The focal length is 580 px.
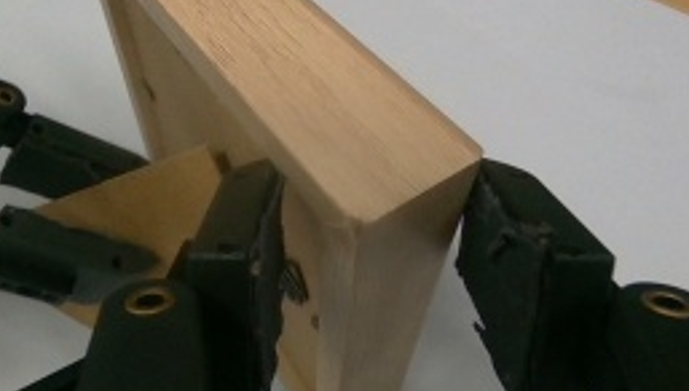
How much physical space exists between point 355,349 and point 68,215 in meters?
0.085

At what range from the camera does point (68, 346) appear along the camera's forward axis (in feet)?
0.644

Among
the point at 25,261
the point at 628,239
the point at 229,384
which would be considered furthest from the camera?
the point at 628,239

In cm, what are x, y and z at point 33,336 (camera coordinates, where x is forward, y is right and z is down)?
(19.9, -10.9, 4.9)

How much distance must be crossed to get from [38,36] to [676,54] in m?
0.320

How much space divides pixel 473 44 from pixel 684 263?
13.7 centimetres

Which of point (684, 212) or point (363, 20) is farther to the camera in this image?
point (363, 20)

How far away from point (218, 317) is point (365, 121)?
37mm

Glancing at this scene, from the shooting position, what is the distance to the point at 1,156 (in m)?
0.246

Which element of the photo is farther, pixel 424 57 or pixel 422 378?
pixel 424 57

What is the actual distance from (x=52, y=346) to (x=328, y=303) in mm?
143

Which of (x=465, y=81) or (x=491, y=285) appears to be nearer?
(x=491, y=285)

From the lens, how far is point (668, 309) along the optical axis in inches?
2.67

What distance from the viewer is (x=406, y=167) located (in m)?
0.084

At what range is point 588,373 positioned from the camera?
0.077 meters

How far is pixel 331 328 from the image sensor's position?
4.00 inches

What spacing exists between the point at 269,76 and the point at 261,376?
46mm

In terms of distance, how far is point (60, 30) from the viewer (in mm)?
299

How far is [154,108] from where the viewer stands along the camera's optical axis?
183mm

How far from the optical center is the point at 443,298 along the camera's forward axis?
8.20 inches

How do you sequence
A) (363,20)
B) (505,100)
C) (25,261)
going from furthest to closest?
(363,20)
(505,100)
(25,261)

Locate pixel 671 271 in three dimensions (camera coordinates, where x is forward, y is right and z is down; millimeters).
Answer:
(215, 117, 27)

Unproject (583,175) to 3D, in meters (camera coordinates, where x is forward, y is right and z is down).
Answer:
(0.240, 0.096, -0.008)
